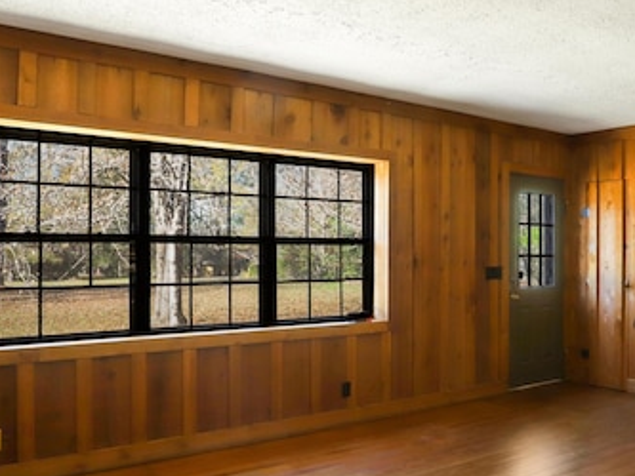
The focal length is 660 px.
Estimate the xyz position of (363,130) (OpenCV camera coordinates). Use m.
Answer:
(0.37, -0.82, 5.12)

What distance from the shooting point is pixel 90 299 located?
4.16m

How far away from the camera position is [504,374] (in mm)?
5819

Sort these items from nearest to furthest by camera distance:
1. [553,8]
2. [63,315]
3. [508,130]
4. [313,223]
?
1. [553,8]
2. [63,315]
3. [313,223]
4. [508,130]

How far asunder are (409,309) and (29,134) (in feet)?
9.50

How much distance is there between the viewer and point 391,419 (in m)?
4.98

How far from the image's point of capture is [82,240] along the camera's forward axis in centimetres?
410

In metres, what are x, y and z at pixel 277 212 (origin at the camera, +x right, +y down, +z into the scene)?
(-0.27, -0.18, 4.83)

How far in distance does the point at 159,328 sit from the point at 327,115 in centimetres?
193

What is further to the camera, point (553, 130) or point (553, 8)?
point (553, 130)

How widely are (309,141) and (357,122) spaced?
48 cm

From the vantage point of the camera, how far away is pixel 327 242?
506cm

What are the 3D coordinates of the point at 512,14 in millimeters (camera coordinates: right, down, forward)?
(989, -1128, 3318)

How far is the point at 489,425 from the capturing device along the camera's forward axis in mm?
4702

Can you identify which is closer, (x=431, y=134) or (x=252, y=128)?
(x=252, y=128)

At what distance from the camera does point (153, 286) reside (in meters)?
4.34

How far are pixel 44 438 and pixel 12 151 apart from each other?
5.35 feet

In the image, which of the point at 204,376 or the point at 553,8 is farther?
the point at 204,376

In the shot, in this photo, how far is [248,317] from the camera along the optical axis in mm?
4693

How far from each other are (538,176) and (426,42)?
286 centimetres

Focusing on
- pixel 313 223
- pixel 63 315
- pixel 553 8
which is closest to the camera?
pixel 553 8

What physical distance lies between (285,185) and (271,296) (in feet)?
2.66

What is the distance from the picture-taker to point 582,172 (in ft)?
20.8
